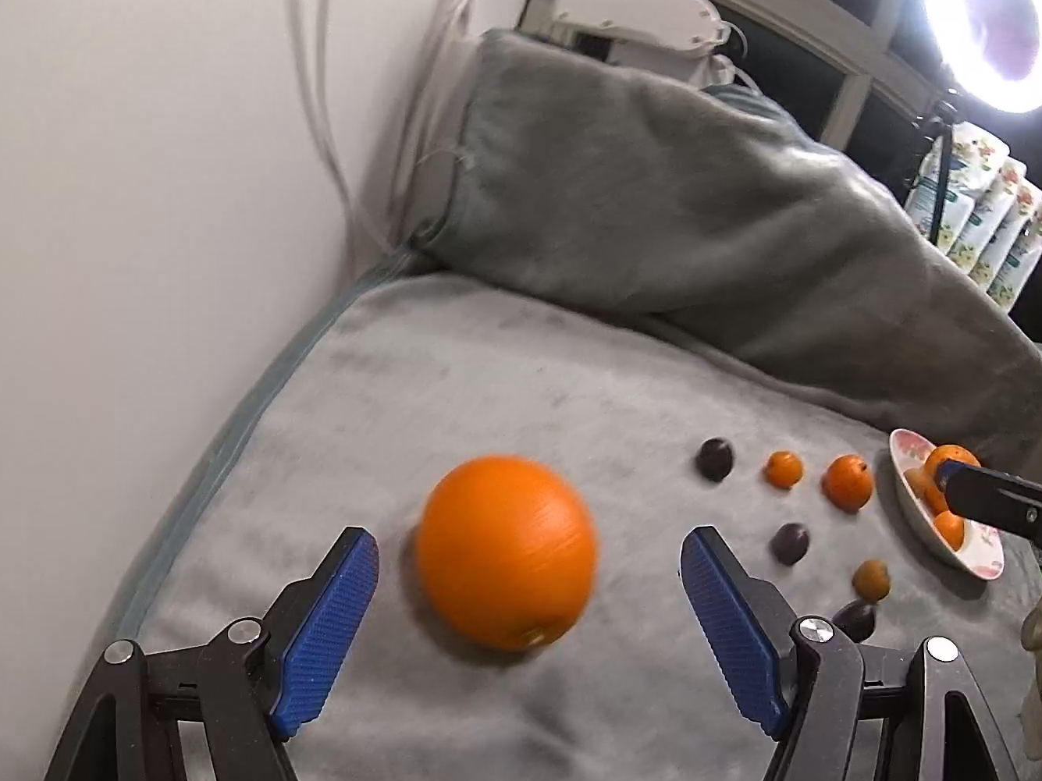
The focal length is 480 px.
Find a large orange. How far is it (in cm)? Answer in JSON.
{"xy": [506, 536], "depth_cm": 14.5}
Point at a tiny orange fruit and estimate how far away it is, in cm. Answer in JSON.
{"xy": [849, 480], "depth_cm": 28.4}
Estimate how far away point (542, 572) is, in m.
0.144
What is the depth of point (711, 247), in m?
0.332
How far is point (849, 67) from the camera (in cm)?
73.0
